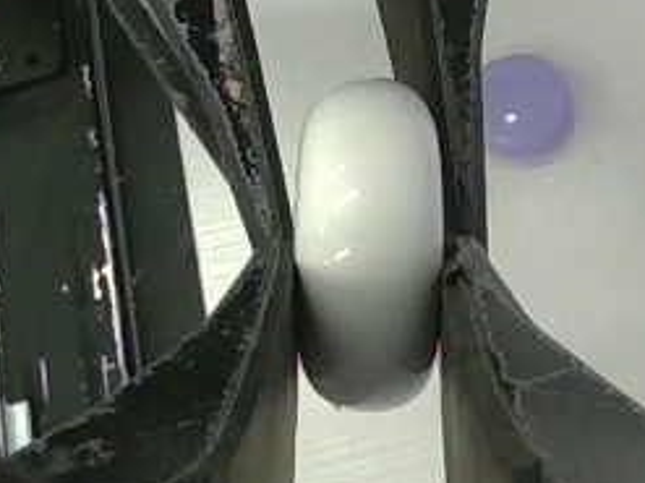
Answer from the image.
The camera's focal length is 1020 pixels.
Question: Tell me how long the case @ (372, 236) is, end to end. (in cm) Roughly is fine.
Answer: I'd guess 4 cm.

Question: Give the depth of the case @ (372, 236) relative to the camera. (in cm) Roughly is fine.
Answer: Estimated at 13 cm.

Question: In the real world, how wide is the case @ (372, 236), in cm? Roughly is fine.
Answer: Maybe 2 cm.

